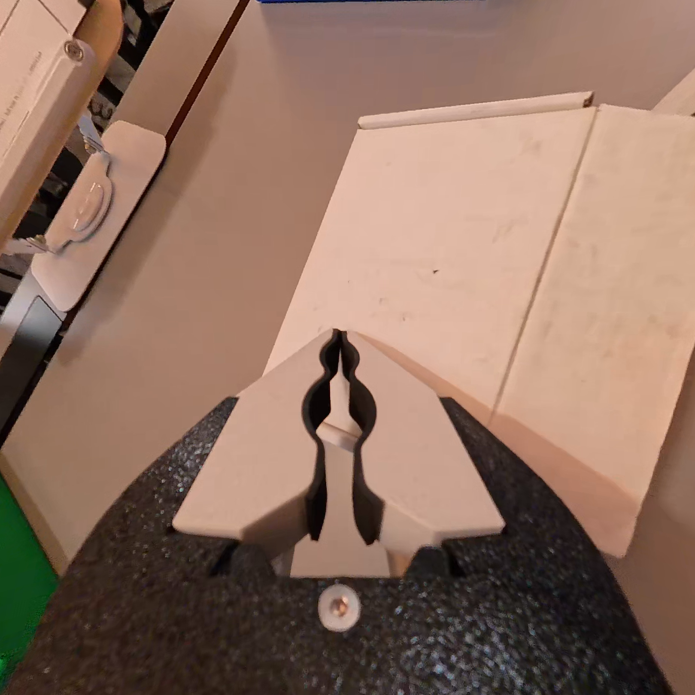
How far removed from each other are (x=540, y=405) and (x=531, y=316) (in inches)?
1.23

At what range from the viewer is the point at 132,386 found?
0.976 feet

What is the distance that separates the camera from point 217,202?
317mm

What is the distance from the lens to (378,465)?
76mm

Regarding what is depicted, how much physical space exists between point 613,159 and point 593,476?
0.364 feet

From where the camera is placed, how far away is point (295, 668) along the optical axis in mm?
41

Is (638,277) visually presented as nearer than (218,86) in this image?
Yes

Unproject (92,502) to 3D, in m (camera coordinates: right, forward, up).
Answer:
(-0.214, 0.276, -0.132)

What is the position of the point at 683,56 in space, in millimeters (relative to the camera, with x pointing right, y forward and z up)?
(161, 179, 137)

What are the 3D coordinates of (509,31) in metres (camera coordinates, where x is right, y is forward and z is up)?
(0.099, 0.229, 0.191)

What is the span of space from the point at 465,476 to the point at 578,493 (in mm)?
61

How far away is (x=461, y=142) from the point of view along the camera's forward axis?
156 millimetres

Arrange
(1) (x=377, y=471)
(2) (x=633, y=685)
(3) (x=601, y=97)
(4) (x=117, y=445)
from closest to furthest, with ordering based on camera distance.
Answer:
(2) (x=633, y=685) < (1) (x=377, y=471) < (3) (x=601, y=97) < (4) (x=117, y=445)

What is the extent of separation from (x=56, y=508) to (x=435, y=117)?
41.1cm

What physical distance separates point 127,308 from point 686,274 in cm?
39.0

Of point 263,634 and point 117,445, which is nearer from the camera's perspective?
point 263,634

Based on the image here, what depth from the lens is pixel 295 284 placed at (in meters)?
0.248

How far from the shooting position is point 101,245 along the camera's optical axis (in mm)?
386

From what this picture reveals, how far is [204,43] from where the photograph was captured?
414 millimetres

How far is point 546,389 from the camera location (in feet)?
0.384

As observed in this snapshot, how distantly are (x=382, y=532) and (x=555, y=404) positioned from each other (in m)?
0.079

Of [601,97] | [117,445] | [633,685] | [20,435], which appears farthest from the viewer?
[20,435]

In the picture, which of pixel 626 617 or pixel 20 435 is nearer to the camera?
pixel 626 617
